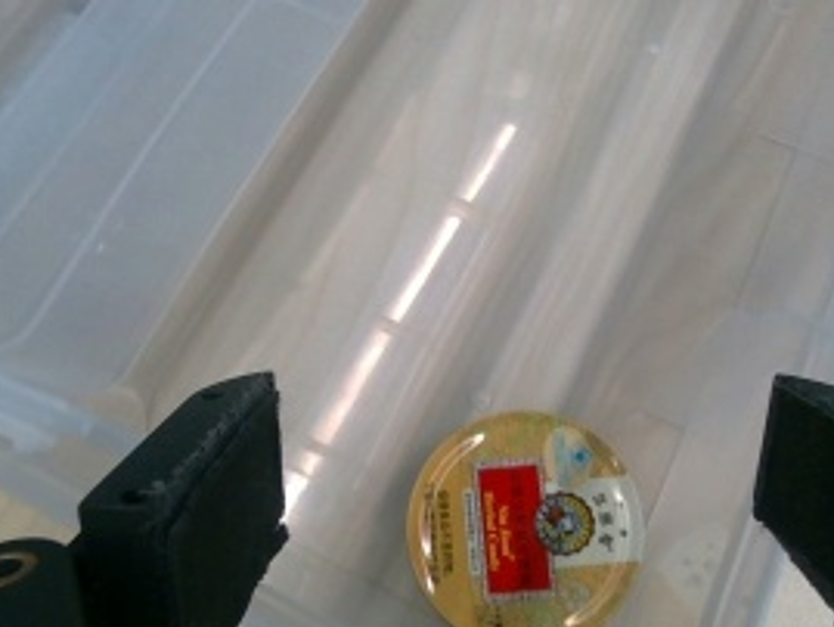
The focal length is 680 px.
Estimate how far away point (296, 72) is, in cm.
28.2
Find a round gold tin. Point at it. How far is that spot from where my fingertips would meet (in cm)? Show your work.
Where the fingertips would meet: at (519, 417), depth: about 11.4 cm
Round gold tin: at (525, 529), depth: about 19.9 cm
Forward = object depth - fingertip depth = 19.9 - 11.4 = 8.5 cm
Right of the fingertips: about 0.9 cm
Down from the fingertips: about 3.9 cm
Total distance = sqrt(forward^2 + right^2 + down^2) = sqrt(8.5^2 + 0.9^2 + 3.9^2) = 9.4 cm
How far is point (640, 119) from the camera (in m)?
0.27
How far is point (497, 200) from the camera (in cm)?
26.1
